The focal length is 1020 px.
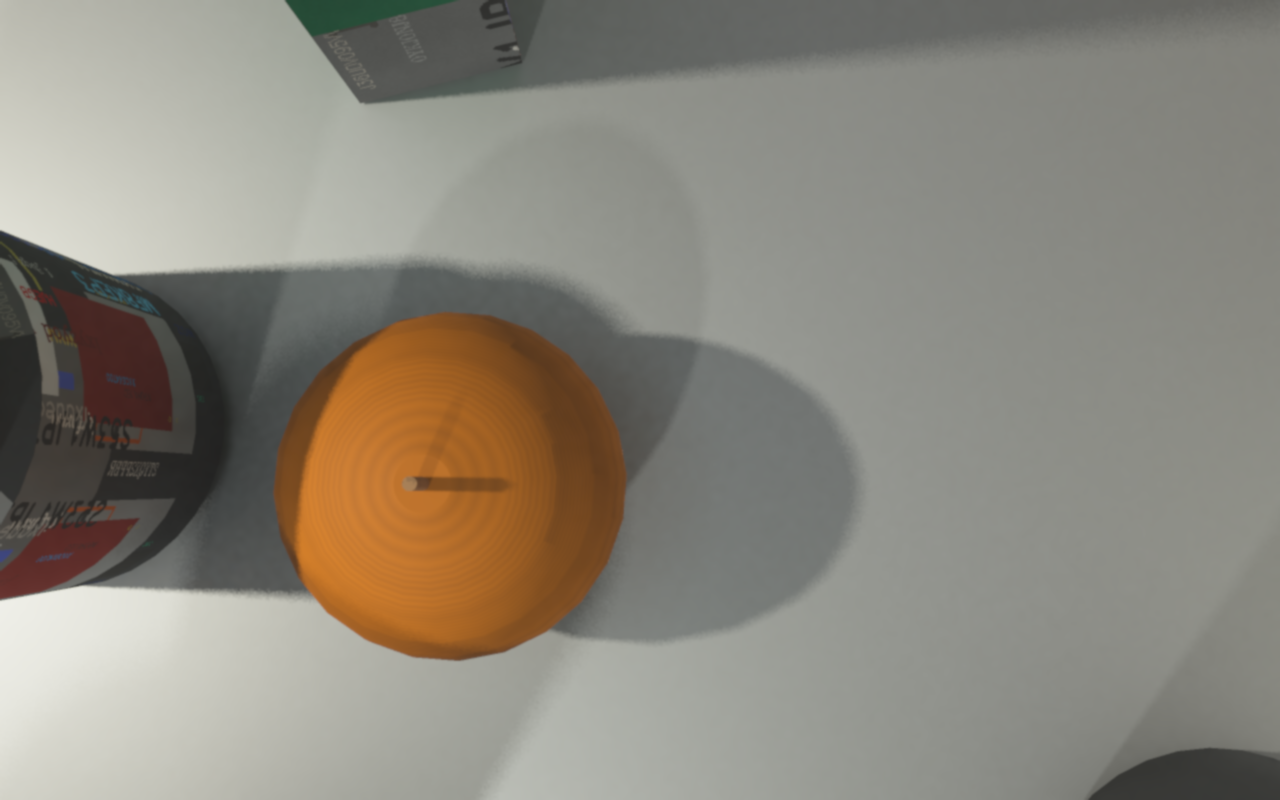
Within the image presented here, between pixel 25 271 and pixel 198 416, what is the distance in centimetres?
5.8

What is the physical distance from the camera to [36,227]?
25.2 centimetres

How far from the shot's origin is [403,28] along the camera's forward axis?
22.2 cm

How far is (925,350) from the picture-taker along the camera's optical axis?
249mm

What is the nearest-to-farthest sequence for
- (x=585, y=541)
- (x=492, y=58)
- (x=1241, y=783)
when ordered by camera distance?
(x=585, y=541), (x=1241, y=783), (x=492, y=58)

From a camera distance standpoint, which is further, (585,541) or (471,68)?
(471,68)

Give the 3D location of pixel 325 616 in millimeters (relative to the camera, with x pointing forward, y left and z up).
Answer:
(244, 75, -52)

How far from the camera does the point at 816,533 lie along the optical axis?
0.246 metres

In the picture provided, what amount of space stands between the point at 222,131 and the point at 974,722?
234 millimetres

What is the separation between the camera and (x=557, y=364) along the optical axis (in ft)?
0.659

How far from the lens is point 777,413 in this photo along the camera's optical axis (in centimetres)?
24.8

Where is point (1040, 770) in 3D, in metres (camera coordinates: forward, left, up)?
(0.241, -0.095, -0.088)

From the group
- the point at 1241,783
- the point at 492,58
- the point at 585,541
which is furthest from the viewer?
the point at 492,58

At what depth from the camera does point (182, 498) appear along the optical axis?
22.9 cm

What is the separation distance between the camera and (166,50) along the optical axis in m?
0.256

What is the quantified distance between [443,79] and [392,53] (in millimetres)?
21

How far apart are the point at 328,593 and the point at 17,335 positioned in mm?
68

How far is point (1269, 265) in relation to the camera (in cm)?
25.1

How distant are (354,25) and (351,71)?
0.070ft

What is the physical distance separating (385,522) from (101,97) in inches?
5.96

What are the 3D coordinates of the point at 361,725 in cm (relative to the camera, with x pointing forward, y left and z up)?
(24.2, 6.6, -7.7)
